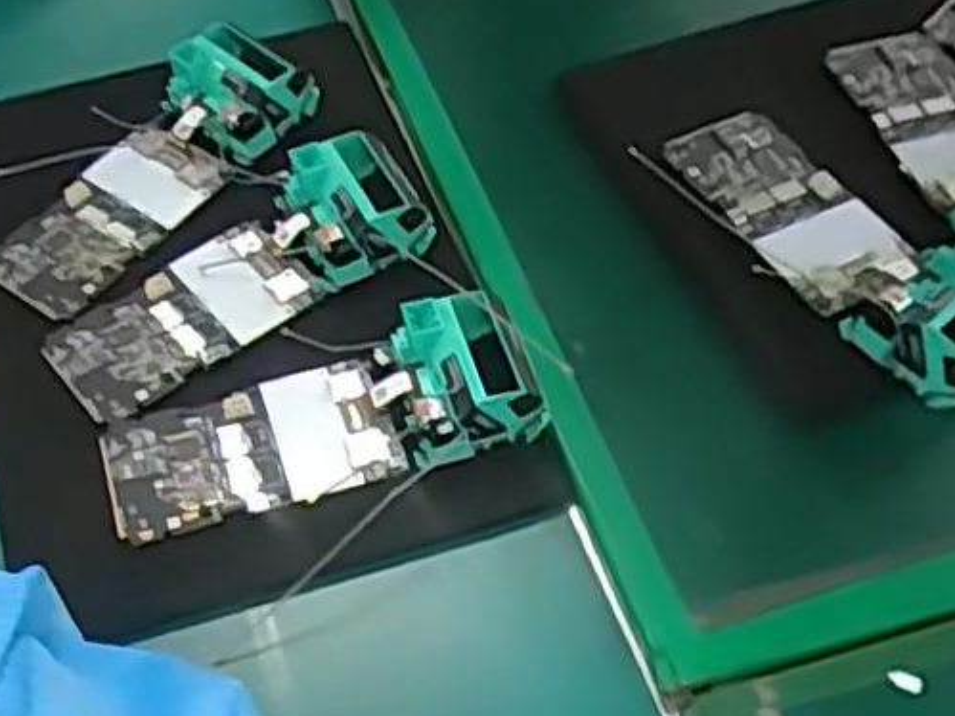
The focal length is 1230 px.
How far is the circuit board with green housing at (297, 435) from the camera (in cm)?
56.0
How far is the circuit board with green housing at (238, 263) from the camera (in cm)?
61.3
